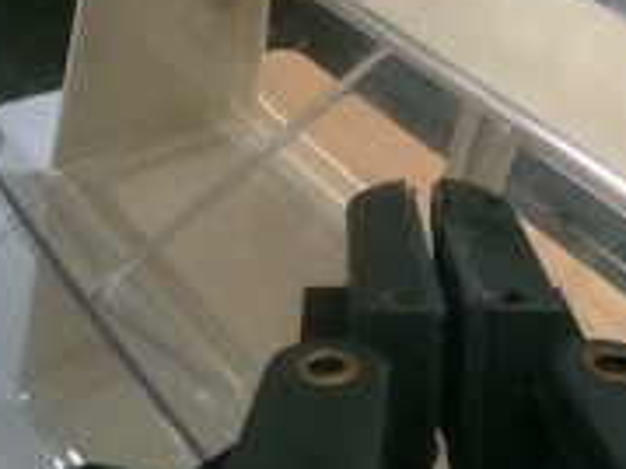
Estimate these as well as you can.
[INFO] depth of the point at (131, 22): 0.29 meters
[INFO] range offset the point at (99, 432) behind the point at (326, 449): 0.29 meters
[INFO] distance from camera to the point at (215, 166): 0.33 meters
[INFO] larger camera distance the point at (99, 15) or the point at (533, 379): the point at (99, 15)
